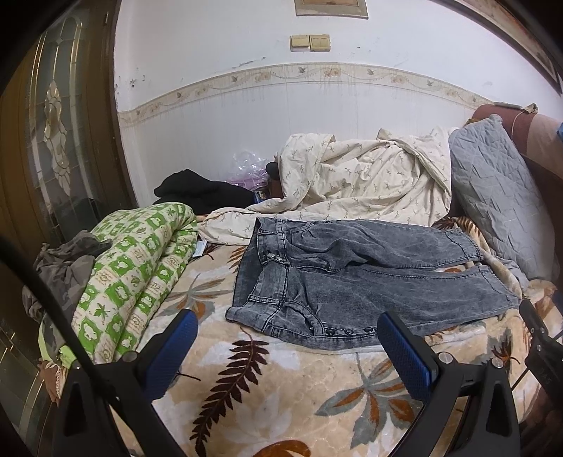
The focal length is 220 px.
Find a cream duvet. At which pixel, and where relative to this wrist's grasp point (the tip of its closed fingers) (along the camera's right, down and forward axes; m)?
[362,182], offset (0.247, -0.239, 0.499)

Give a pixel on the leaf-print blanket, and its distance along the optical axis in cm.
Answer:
[281, 386], 25.5 cm

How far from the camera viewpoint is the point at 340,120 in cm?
79.5

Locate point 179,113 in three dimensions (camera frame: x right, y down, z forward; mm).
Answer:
(-526, -668, 828)

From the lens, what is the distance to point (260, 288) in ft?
1.356

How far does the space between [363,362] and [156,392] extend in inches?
11.69

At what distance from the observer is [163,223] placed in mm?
426

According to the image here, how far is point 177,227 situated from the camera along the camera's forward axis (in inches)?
19.51

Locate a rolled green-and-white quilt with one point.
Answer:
[134,274]

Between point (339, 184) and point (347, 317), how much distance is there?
0.433 m

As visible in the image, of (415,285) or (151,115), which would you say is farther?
(151,115)

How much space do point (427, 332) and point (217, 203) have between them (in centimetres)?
68.1

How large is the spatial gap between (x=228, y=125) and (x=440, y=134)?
899 millimetres

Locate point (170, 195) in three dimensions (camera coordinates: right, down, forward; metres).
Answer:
(-0.446, -0.203, 0.741)

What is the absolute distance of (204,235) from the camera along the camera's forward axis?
0.584 metres

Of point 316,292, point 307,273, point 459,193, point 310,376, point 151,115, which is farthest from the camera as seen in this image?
point 151,115

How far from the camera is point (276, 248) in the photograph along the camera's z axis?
1.624 ft

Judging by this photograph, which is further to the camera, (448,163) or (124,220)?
(448,163)

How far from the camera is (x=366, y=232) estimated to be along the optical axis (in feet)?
1.663

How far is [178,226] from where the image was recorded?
0.497 meters
